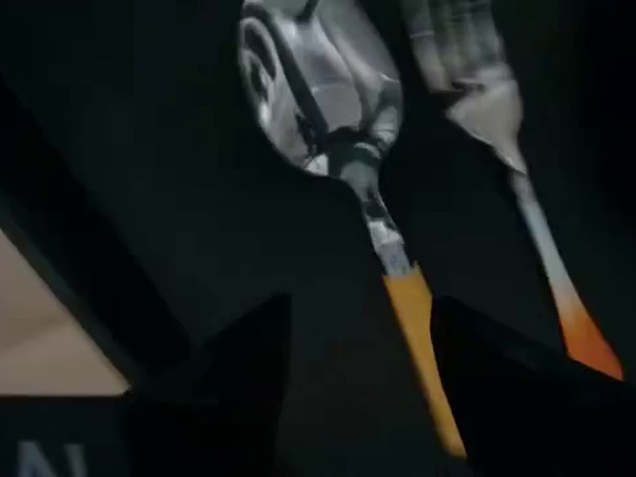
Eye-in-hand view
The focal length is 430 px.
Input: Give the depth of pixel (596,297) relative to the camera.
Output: 155 mm
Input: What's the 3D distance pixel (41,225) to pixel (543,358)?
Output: 156 mm
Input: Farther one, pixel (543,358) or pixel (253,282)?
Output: pixel (253,282)
